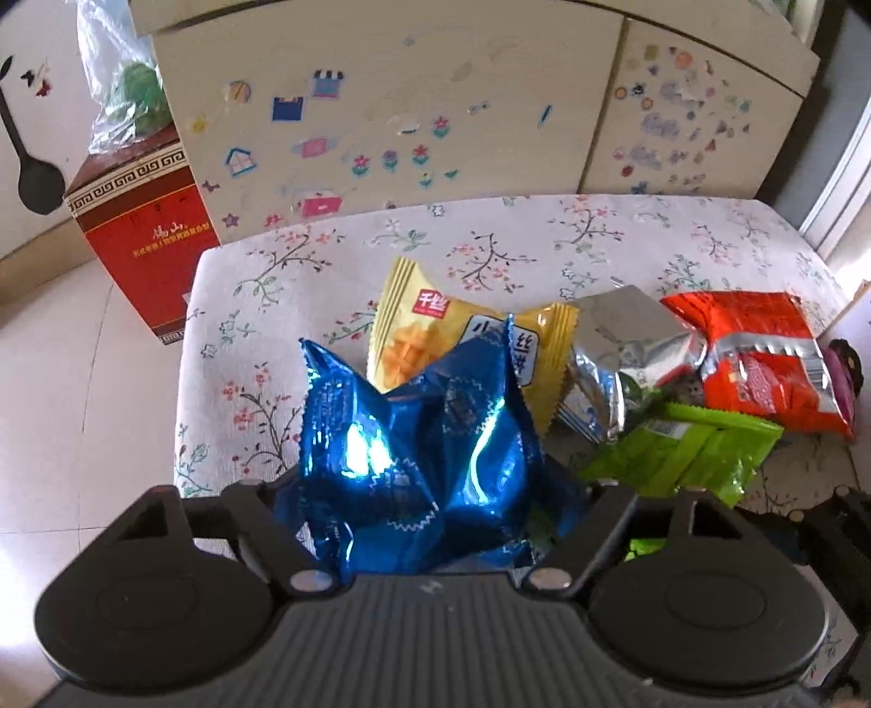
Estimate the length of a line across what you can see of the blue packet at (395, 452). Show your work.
Real size ≈ 7.0 cm
Edges: (299, 463), (536, 437)
Apparent size = √((536 - 299)² + (463 - 437)²) = 238 px
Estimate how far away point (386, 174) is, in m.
0.230
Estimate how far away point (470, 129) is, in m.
0.215
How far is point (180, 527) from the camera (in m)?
0.069
